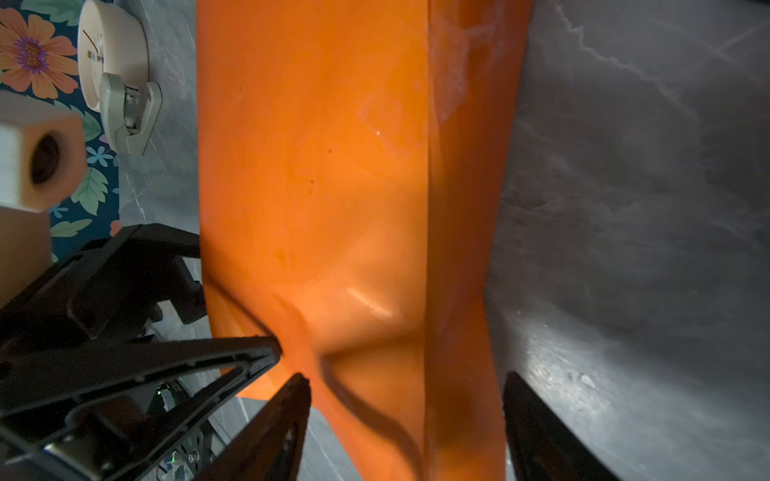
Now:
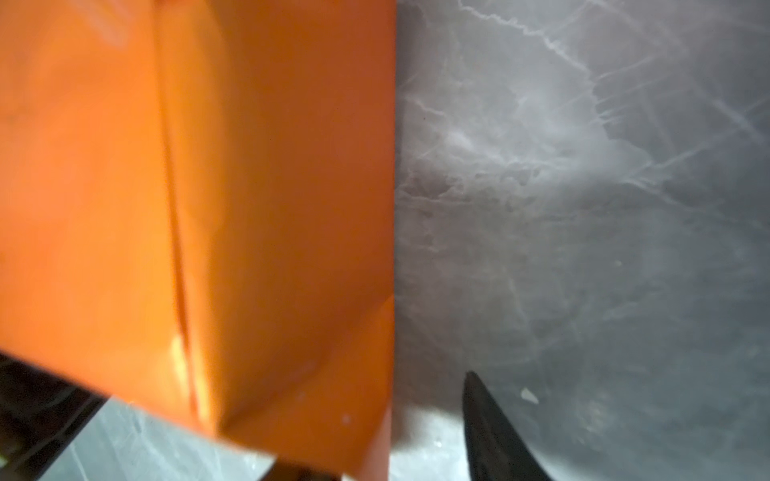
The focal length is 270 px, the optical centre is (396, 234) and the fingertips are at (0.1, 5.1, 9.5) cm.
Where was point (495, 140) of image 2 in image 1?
[594, 170]
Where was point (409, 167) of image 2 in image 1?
[510, 181]
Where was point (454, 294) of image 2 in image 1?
[535, 290]
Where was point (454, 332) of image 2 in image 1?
[529, 319]
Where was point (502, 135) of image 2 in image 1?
[602, 166]
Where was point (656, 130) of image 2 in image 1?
[758, 182]
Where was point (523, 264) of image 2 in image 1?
[601, 277]
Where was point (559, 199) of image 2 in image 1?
[647, 228]
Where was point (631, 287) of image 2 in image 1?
[701, 313]
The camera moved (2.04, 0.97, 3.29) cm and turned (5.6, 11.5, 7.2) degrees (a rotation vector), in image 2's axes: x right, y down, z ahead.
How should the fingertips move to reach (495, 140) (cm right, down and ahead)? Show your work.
In image 1: (594, 170)
Lens distortion: small
With the camera's turn undone = (594, 170) rotated by (-5.6, -11.5, -7.2) degrees = (511, 185)
Parallax in y = 185 - 140 = 45 px
Pixels from centre = 185 - 234 = -49 px
Depth = (focal length * move down - pixels from centre * move ahead) / parallax = (270 * 0.97 - (-49) * 3.29) / 45 = (261.9 - (-161.21)) / 45 = 423.11 / 45 = 9.4 cm
Right of the camera: about 3.4 cm
Down from the camera: about -3.0 cm
Offset = (right, down, depth) - fingertips = (3.4, -3.0, 9.4) - (0.1, 5.1, 9.5) = (3.3, -8.1, -0.1) cm
Between the fingers? no
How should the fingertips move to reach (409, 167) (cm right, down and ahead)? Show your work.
In image 1: (510, 181)
Lens distortion: small
With the camera's turn undone = (510, 181) rotated by (-5.6, -11.5, -7.2) degrees = (444, 201)
Parallax in x = 444 - 409 = 35 px
Pixels from centre = 444 - 396 = 48 px
Depth = (focal length * move right - pixels from centre * move ahead) / parallax = (270 * 2.04 - 48 * 3.29) / 35 = (550.8 - 157.92) / 35 = 392.88 / 35 = 11.2 cm
Right of the camera: about 0.5 cm
Down from the camera: about -2.6 cm
Offset = (right, down, depth) - fingertips = (0.5, -2.6, 11.2) - (0.1, 5.1, 9.5) = (0.4, -7.7, 1.7) cm
Between the fingers? no
